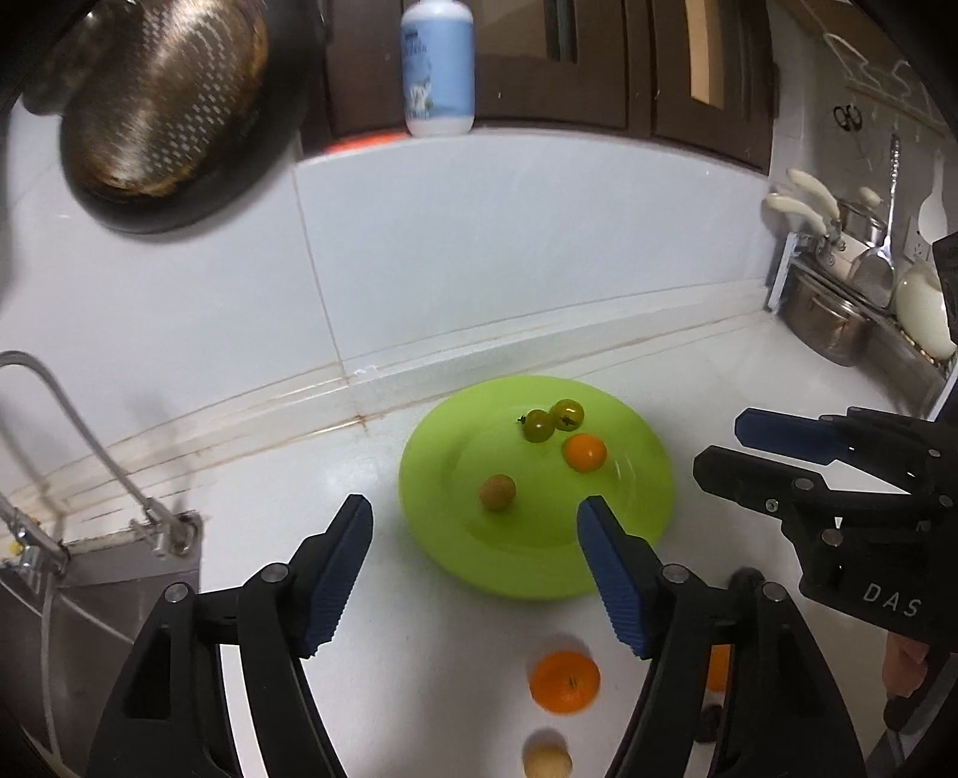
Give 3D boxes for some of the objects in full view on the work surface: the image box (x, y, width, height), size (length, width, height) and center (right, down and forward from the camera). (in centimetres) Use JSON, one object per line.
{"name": "yellow round fruit", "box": [479, 474, 37, 38], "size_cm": [2.5, 1.9, 2.7], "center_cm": [1.4, 8.1, 26.2]}
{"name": "yellow round fruit", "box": [562, 433, 46, 40], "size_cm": [3.1, 2.2, 3.1], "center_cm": [8.4, 5.6, 28.4]}

